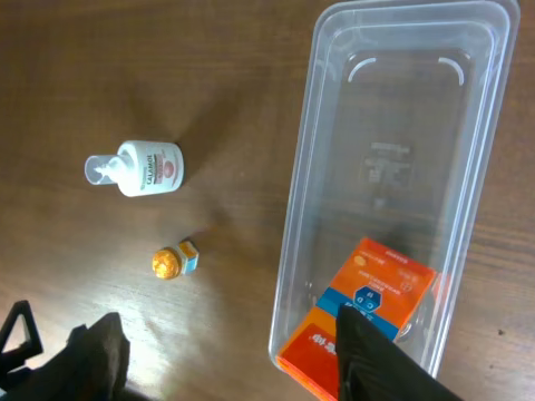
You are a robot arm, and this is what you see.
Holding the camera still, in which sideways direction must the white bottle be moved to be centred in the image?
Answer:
Right.
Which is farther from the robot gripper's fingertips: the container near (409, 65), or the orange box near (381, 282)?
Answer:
The container.
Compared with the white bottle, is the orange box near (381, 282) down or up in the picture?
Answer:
Down.
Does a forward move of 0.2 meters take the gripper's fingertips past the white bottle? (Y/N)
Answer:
N.
